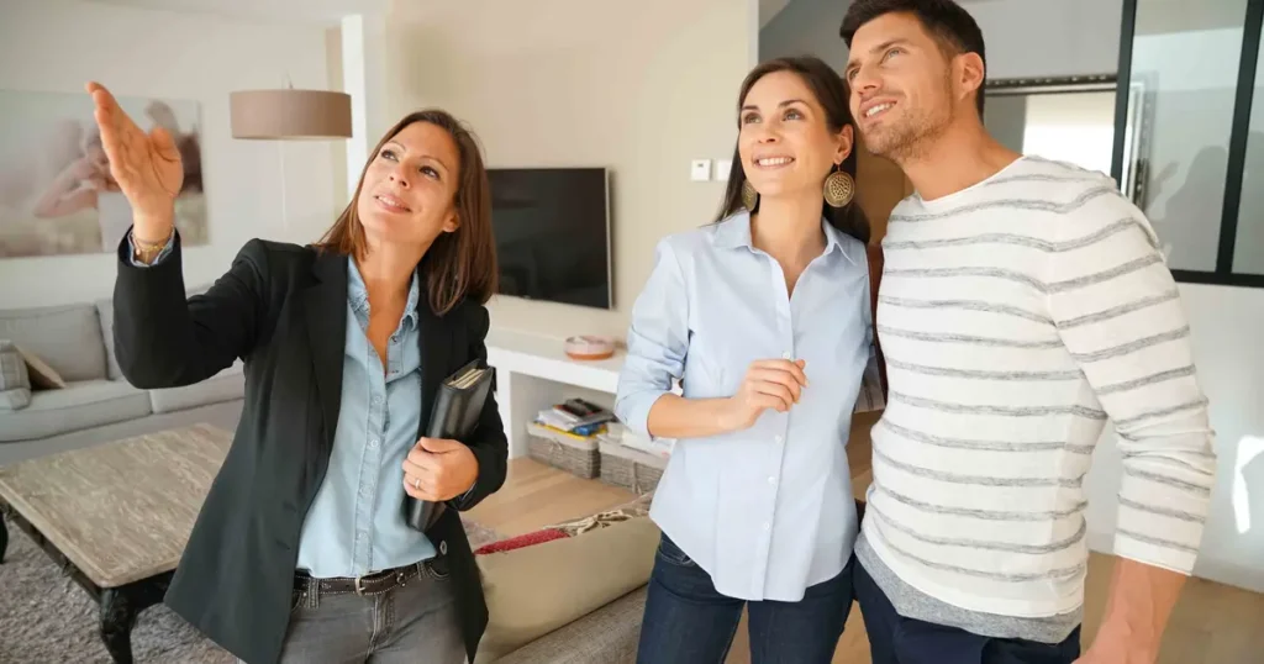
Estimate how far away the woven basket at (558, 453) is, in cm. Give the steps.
Opposite edges: (526, 442), (599, 460)
Actual size ≈ 38.2 cm
Size in the image = √((599 − 526)² + (460 − 442)²) = 75 px
Focal length ≈ 850 px
Depth = focal length × actual size / size in the image = 850 × 38.2 / 75 = 432.9 cm
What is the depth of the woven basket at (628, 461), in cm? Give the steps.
Opposite edges: (598, 444), (664, 468)
Actual size ≈ 33.6 cm
Size in the image = √((664 − 598)² + (468 − 444)²) = 70 px
Depth = focal length × actual size / size in the image = 850 × 33.6 / 70 = 408.0 cm
